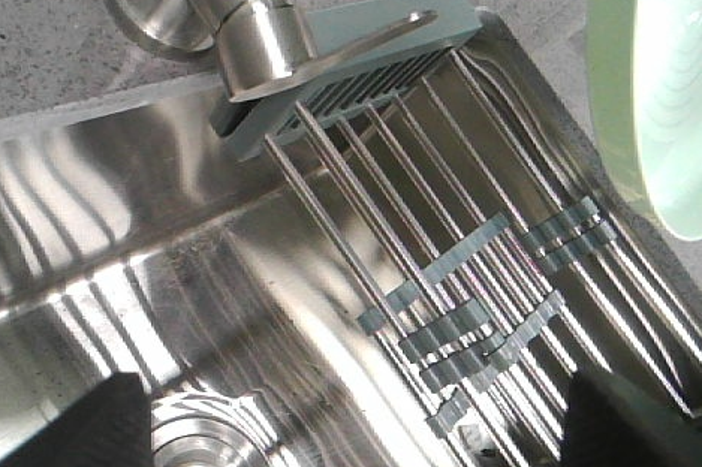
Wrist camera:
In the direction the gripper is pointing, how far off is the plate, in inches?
7.5 in
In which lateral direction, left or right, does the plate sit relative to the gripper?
right
